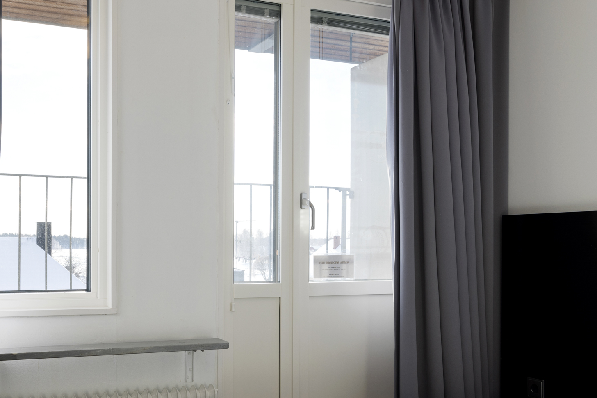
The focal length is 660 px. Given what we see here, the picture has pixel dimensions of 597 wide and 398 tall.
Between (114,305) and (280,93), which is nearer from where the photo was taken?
(114,305)

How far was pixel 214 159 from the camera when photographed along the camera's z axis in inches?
109

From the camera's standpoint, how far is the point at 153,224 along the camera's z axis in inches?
104

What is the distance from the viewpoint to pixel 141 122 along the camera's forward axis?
2.64m

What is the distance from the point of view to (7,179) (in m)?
2.53

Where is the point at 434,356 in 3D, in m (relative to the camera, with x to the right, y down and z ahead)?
(0.59, 0.70, 2.99)

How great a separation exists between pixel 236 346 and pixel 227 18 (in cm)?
143

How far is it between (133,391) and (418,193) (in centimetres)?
153

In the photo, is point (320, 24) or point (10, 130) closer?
point (10, 130)

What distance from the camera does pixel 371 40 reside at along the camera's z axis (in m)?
3.36

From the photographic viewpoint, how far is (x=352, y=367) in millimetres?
3172

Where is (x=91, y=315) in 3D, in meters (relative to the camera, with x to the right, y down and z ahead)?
(-0.81, 0.46, 2.51)

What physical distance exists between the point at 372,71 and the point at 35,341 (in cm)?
200

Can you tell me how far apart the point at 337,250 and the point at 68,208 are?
126 cm

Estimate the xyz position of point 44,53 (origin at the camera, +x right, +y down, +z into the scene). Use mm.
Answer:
(-1028, -585, 2638)

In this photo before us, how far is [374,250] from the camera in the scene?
328cm

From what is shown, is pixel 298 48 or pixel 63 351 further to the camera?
pixel 298 48

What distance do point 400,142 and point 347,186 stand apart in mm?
347

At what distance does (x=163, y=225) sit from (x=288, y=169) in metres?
0.67

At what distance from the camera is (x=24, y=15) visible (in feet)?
8.58

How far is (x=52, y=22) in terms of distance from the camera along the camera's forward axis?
8.72ft
